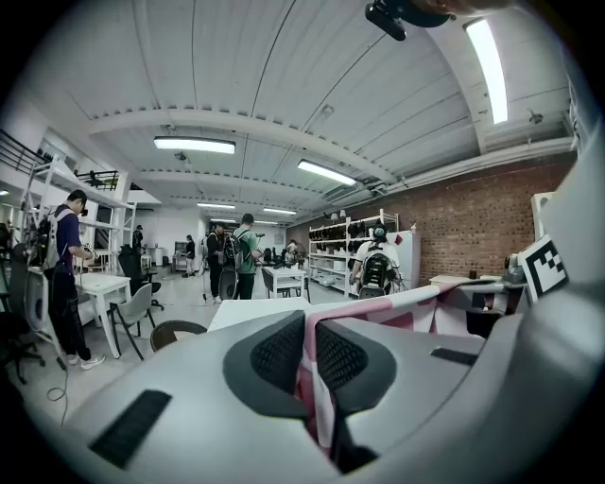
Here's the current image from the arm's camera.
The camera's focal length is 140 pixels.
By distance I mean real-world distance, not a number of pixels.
Question: how far between point (218, 174) and point (224, 307)
Answer in a sentence.
Answer: My estimate is 3.23 m.

Question: i need the depth for point (198, 187)
Tell me briefly.
Answer: About 3.35 m.

Question: what's the real distance point (367, 124) to point (198, 187)
Tell me briefly.
Answer: Somewhere around 4.23 m.

Question: Depth estimate for point (218, 174), please. Tell me briefly.
Answer: 2.94 m from the camera.

